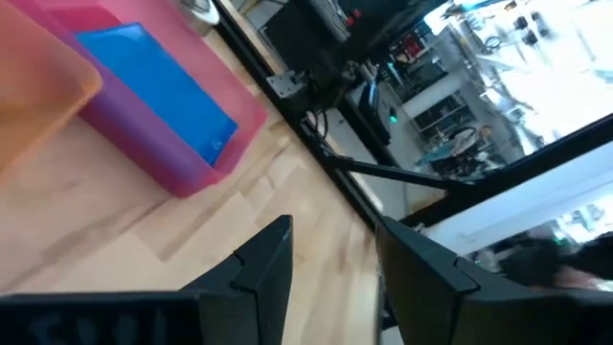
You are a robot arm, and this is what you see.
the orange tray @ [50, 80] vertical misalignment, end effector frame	up by 4.3 cm
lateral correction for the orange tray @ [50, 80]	left
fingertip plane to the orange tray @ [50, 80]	17.3 cm
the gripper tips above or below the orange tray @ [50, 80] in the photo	below
